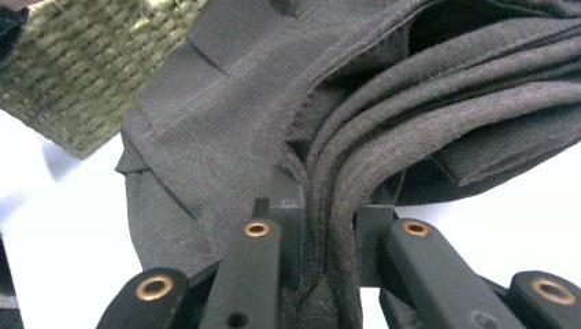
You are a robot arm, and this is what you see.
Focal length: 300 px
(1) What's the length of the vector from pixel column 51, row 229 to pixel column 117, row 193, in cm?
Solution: 6.6 centimeters
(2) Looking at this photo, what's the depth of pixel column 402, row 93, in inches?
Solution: 2.8 inches
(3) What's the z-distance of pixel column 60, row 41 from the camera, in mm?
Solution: 236 millimeters
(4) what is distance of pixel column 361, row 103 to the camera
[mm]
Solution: 76 millimeters
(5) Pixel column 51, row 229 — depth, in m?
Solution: 0.265 meters
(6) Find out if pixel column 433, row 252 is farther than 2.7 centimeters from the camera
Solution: yes
